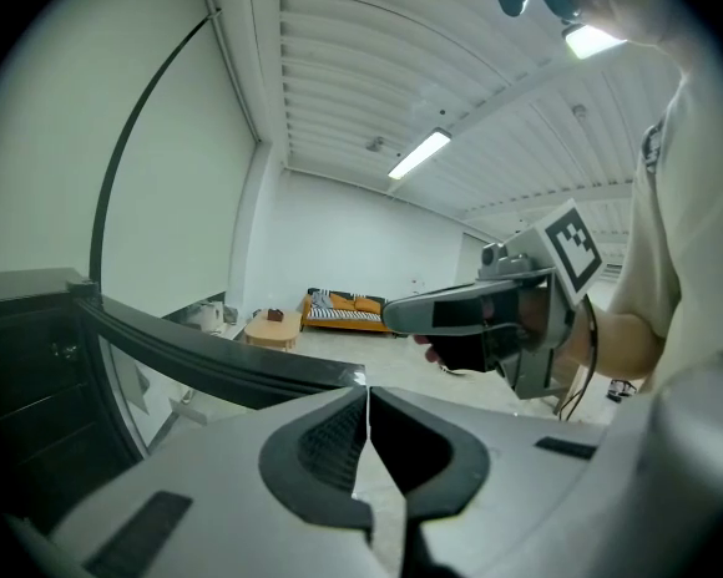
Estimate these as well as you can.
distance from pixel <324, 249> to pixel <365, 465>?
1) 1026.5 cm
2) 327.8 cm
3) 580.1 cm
2)
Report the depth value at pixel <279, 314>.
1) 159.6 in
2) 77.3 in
2)
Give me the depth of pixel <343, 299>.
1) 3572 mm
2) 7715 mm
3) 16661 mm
1)
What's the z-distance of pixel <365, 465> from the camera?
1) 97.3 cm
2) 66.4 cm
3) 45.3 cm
1)
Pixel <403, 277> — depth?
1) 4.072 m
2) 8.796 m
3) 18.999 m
1)
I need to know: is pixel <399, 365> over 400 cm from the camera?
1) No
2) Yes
1)
